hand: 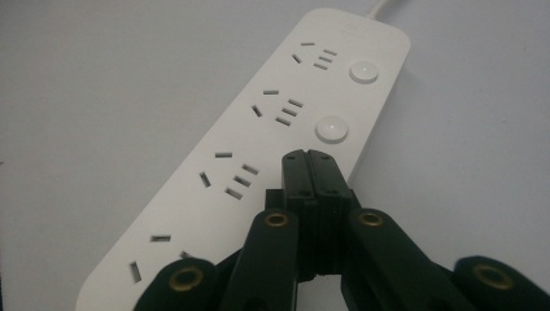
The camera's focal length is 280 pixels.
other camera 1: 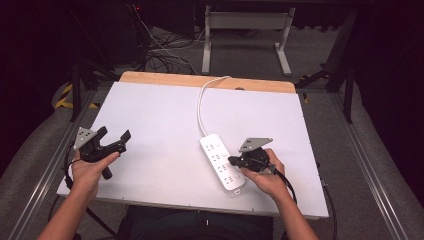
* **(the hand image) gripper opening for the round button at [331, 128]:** 1.4cm.
